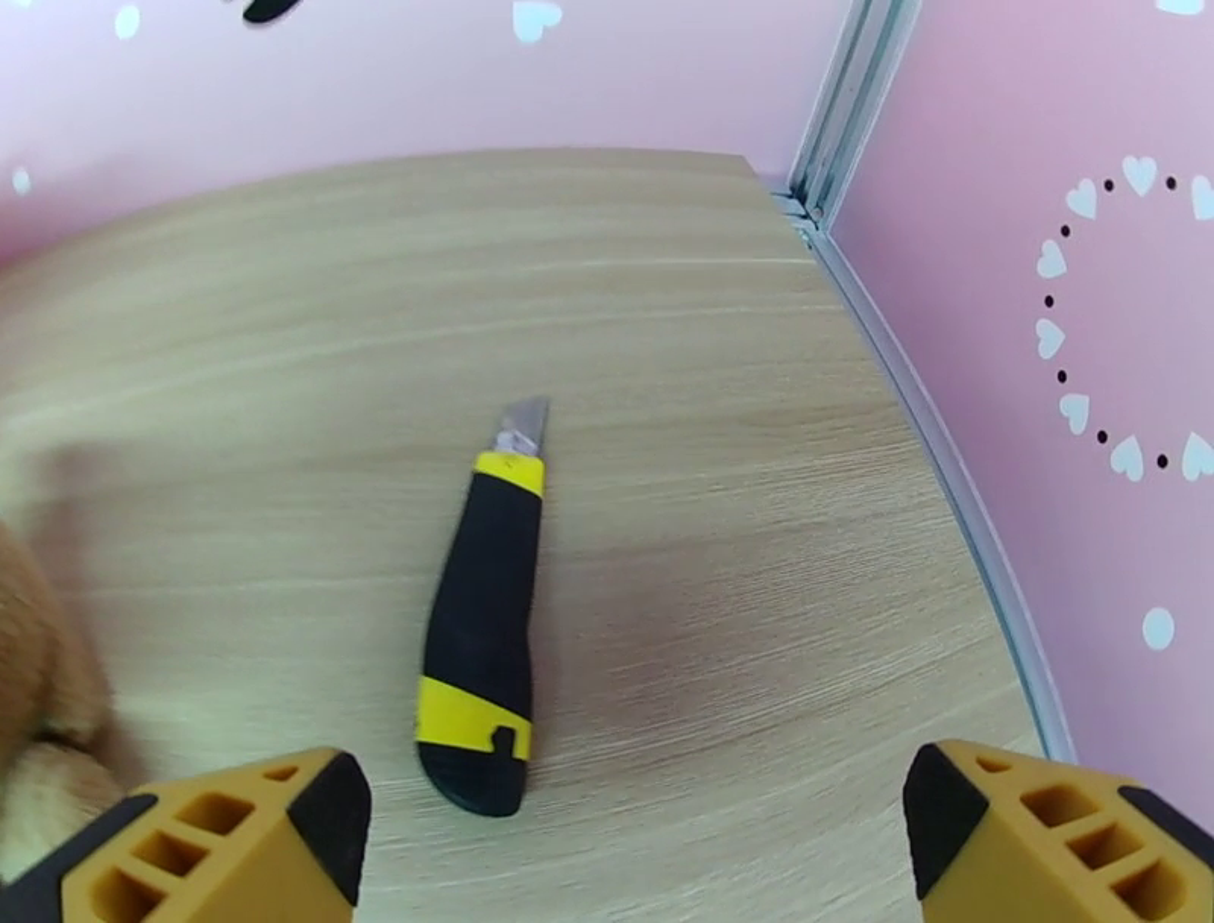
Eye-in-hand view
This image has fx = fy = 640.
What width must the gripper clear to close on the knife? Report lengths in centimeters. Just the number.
3.5
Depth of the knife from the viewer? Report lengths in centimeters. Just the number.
19.7
